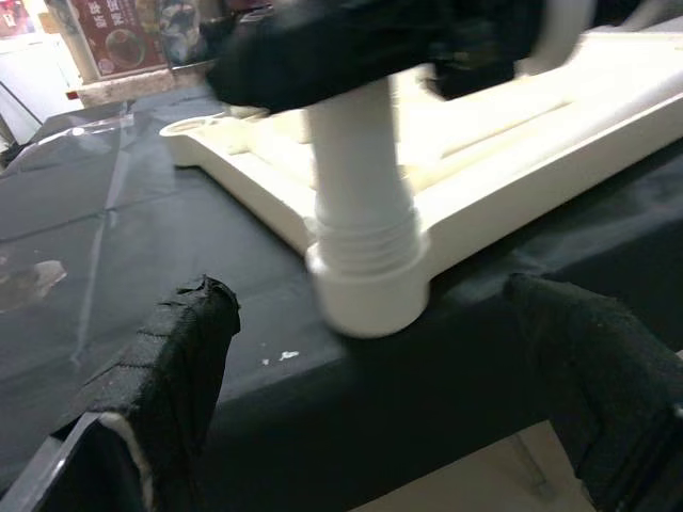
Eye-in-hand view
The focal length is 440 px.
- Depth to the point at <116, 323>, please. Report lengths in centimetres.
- About 23.6 centimetres.
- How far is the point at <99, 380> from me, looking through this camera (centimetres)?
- About 6.4 centimetres.
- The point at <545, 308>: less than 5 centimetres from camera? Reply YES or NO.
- NO.
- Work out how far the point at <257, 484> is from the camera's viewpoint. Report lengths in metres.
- About 0.182 metres.
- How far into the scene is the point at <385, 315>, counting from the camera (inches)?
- About 7.3 inches.
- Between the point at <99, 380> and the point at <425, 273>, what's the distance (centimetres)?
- About 14.6 centimetres.
